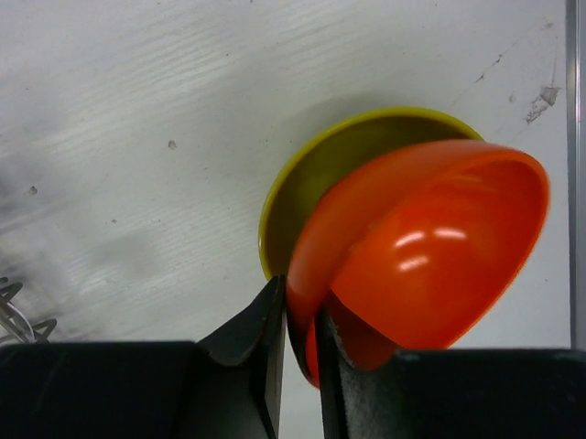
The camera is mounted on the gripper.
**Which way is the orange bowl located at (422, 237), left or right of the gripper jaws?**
The orange bowl located at (422, 237) lies to the gripper's right.

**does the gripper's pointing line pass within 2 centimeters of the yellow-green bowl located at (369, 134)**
no

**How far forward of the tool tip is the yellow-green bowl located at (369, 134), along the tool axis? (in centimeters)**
The approach-axis offset between the TCP and the yellow-green bowl located at (369, 134) is 7.3 centimeters.

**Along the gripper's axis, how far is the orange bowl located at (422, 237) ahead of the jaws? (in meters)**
Along the gripper's pointing direction, the orange bowl located at (422, 237) lies ahead of the fingertips by 0.017 meters.

